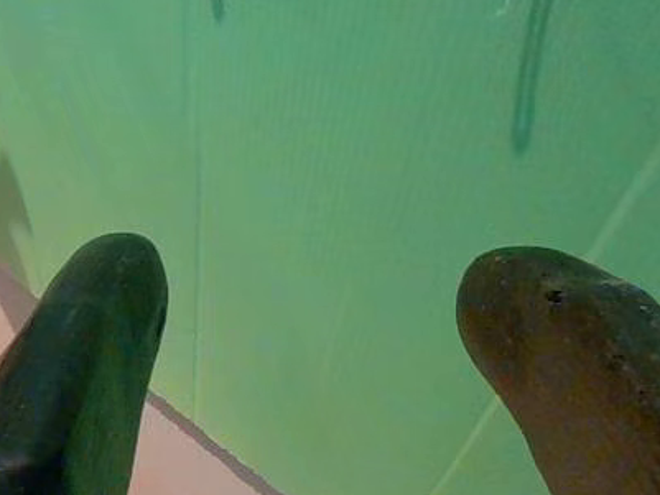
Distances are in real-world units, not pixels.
Now find how far pixel x=481, y=357 is from pixel x=290, y=97. Roughly is fine. -> Straight line: 11 cm.
How far does the camera sit from pixel x=290, y=97? Roughly is fine. -> Looks like 19 cm.
Depth estimate for pixel x=364, y=92, please. Roughly is fine. -> About 18 cm.
I'd like to know the distance between pixel x=632, y=342 and pixel x=369, y=40. Roughly is fine. -> Around 12 cm.
Camera-to-pixel x=369, y=40 range? Roughly is fine. -> Pixel x=369, y=40 sits about 17 cm away.
I want to know how far pixel x=632, y=342 is from the camera. Roughly is fine. -> Its depth is about 7 cm.
From this vantage point, how far off is pixel x=481, y=357? Roughly is fine. -> Roughly 10 cm.
Quick check: how far is pixel x=364, y=92 from pixel x=158, y=142? Roughly is fine. -> Just about 9 cm.
